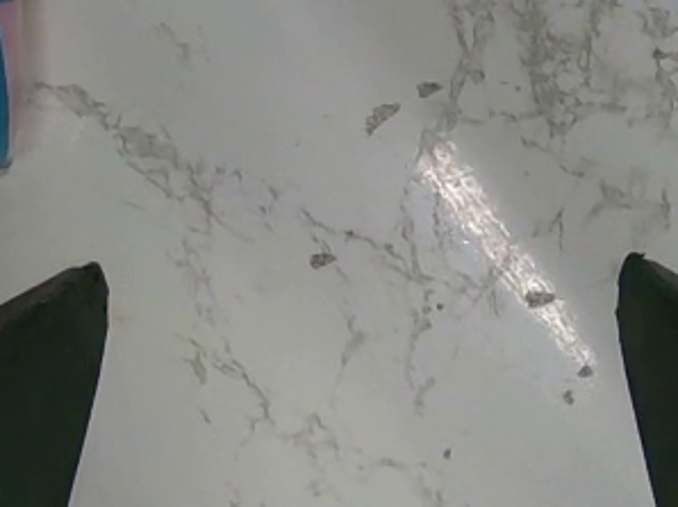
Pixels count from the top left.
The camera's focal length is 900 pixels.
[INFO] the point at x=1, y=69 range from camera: 33.2 centimeters
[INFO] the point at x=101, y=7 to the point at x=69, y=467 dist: 25.2 centimeters
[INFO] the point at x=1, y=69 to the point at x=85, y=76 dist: 3.4 centimeters
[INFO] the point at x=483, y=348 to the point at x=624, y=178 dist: 8.5 centimeters
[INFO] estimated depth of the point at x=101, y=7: 34.7 centimeters
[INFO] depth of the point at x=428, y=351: 35.6 centimeters
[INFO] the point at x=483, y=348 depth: 35.1 centimeters
